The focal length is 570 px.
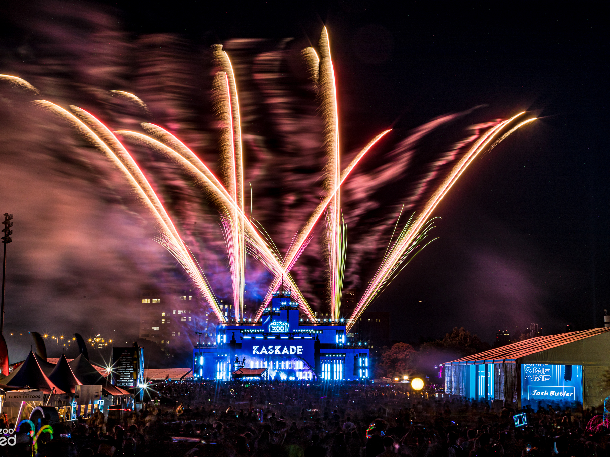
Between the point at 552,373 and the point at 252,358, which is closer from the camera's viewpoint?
the point at 552,373

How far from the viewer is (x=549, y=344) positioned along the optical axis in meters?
27.4

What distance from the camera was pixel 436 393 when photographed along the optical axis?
141 ft

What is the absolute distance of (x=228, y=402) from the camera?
90.7ft

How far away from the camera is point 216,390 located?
1460 inches

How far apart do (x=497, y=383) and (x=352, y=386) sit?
2023cm

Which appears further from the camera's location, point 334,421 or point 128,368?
point 128,368

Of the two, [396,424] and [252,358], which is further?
[252,358]

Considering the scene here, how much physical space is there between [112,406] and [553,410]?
17.8m

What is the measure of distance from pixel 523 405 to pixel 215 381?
43702 millimetres

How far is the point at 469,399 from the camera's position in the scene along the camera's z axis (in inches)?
1251

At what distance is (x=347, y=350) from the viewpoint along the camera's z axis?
7916 centimetres

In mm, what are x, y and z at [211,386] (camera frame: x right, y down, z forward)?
(-7117, 12012, 43025)

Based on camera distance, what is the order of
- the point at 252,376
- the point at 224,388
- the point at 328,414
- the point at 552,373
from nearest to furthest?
the point at 328,414 < the point at 552,373 < the point at 224,388 < the point at 252,376

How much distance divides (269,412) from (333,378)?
181 ft

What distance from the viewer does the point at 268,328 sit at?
79.5m

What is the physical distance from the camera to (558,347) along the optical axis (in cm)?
2571

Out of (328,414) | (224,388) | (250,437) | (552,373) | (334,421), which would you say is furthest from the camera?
(224,388)

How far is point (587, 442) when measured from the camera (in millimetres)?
12010

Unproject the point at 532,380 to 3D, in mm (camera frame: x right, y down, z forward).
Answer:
(10317, 6931, 26159)

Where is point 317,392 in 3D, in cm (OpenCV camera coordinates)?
(82, 1066, 3696)

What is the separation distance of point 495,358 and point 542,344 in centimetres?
242

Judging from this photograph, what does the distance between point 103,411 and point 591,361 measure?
2115 centimetres
